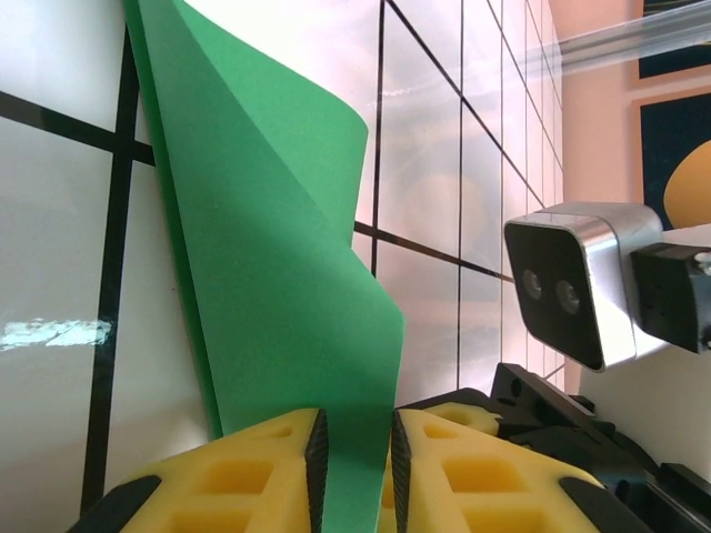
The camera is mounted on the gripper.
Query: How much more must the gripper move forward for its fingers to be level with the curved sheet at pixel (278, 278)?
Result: 0.5 cm
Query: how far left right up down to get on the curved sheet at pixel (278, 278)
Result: 1.6 cm to the left; 3.4 cm up
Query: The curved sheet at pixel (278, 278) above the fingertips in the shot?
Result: yes
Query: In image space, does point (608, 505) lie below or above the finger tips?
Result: below
